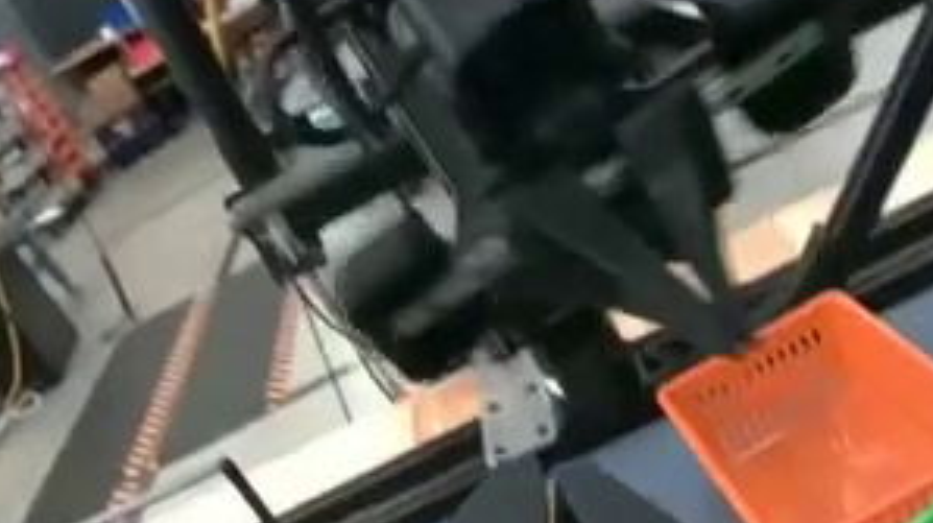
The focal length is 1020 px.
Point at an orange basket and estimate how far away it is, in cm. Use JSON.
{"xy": [834, 427], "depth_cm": 53.9}
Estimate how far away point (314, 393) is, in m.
2.771
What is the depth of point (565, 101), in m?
0.316
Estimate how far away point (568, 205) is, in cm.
31.0
